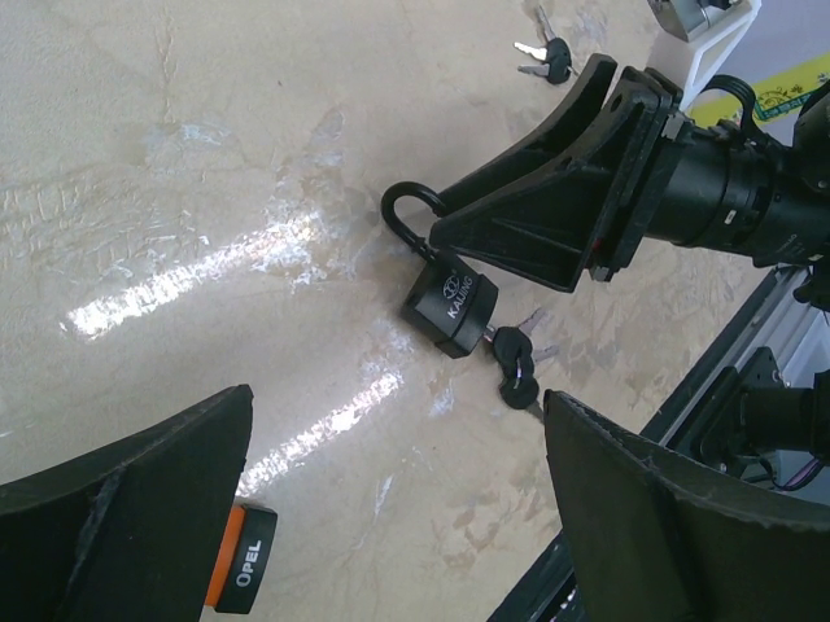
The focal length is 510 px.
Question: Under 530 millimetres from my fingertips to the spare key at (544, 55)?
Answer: yep

